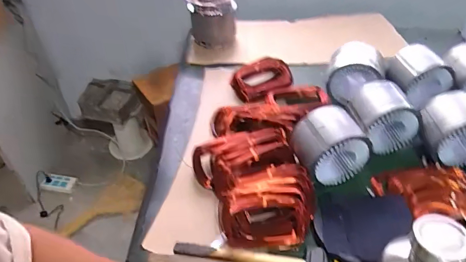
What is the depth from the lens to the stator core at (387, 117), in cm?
96.0
